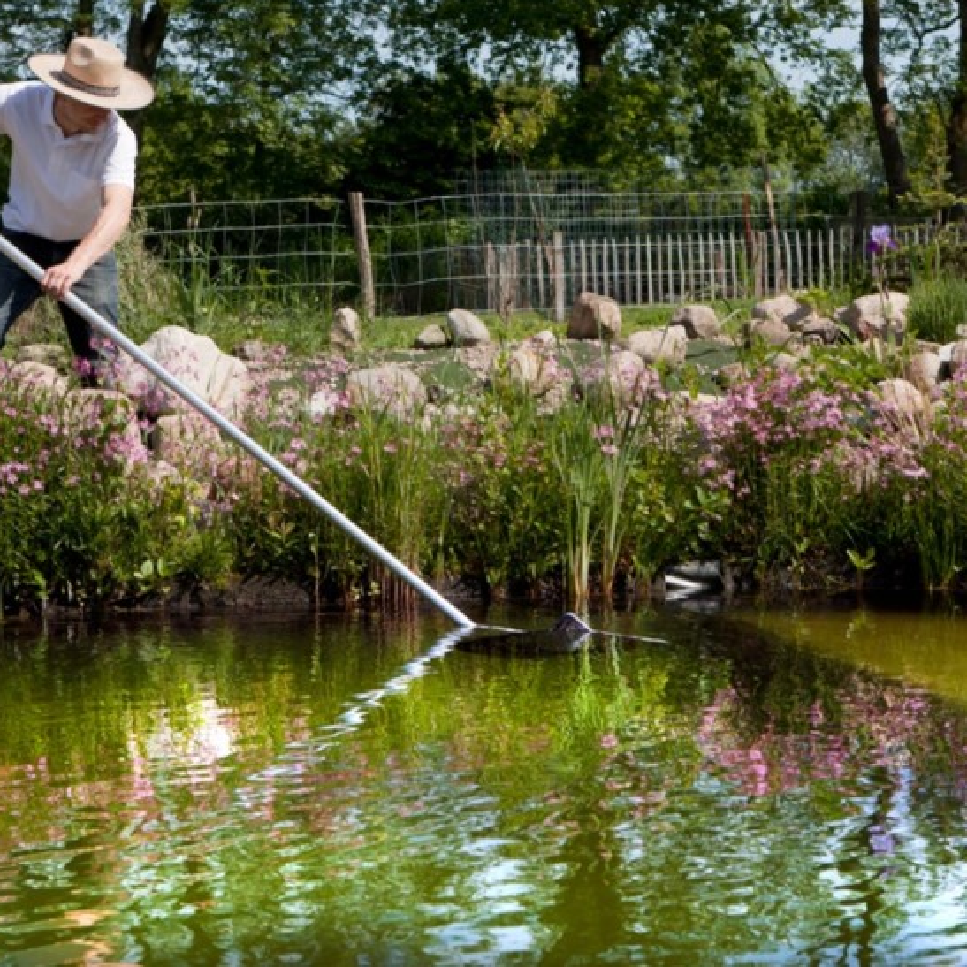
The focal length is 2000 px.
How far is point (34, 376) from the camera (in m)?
7.707
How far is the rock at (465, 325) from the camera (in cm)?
1385.9
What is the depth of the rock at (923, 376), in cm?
924.2
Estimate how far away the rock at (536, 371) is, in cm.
828.9
